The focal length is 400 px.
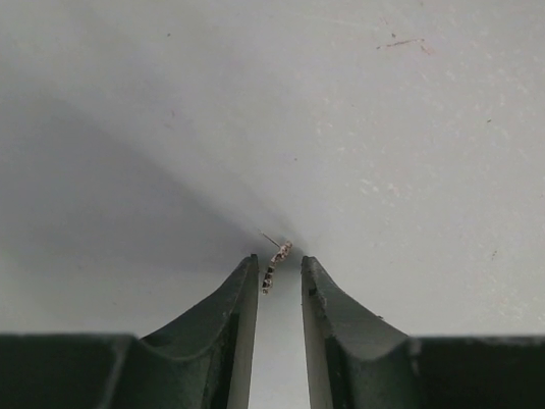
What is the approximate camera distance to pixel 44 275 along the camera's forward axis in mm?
150

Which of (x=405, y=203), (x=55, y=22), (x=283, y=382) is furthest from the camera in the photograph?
(x=283, y=382)

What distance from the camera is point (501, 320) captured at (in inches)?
6.64

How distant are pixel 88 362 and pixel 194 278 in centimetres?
12.3

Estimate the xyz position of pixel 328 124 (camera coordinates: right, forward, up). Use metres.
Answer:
(0.019, 0.137, 0.027)

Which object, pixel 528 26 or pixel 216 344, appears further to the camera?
pixel 528 26

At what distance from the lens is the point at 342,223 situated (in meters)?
0.149

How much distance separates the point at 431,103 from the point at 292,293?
0.087m

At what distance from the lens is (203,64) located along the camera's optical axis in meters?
0.129

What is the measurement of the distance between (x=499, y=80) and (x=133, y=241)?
141mm

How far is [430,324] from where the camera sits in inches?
6.58

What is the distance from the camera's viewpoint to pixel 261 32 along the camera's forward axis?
0.414ft

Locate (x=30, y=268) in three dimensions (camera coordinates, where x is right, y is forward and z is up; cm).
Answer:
(-9.0, 14.9, -2.4)

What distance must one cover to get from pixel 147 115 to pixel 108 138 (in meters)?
0.015

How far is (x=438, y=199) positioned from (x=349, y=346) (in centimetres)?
9.8

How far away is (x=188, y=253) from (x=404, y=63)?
3.98 inches

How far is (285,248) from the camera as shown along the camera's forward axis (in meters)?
0.151

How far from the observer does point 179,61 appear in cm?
12.8

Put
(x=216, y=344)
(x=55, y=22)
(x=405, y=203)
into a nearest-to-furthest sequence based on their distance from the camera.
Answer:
(x=216, y=344) → (x=55, y=22) → (x=405, y=203)

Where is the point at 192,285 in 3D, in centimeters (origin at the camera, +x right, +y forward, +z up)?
(-3.1, 15.5, -3.1)

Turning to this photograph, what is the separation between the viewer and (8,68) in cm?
12.6

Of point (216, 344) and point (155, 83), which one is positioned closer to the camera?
point (216, 344)

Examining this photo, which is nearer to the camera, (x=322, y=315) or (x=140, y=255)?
(x=322, y=315)
